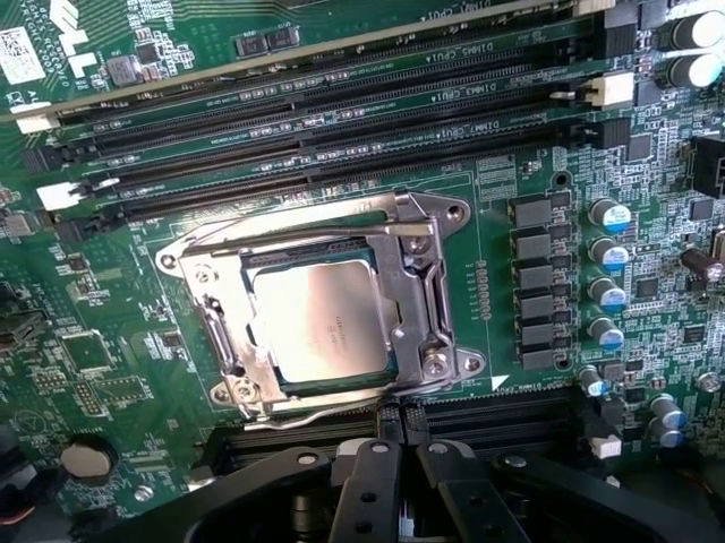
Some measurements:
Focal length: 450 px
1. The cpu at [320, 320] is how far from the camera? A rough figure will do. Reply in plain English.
Somewhere near 0.14m.
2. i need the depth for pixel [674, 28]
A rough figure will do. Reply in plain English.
That's 0.11m.
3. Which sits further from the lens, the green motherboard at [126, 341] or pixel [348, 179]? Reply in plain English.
The green motherboard at [126, 341] lies farther out.
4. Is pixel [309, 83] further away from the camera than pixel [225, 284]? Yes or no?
No
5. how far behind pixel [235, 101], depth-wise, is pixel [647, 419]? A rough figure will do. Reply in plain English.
by 0.04m
